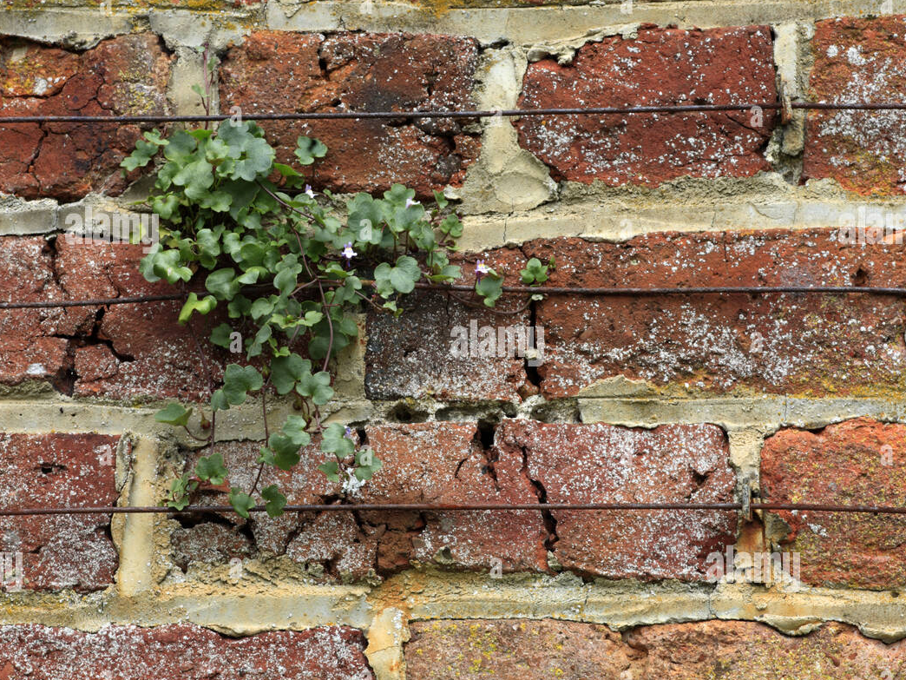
Question: Less than 40 inches between the lens and the weathered brick @ [693, 670]?
Answer: yes

Question: What is the direct line distance between the cracked brick @ [362, 91] and the trailing vine @ [287, 285]? Measure in inches.
Answer: 3.3 inches

Question: Camera-to-trailing vine range? Measure in inches.
Answer: 18.7 inches

Question: Give an estimate of the distance between the spot at pixel [330, 159] and the weathered brick @ [693, 670]. Measure in inches.
Answer: 9.4 inches

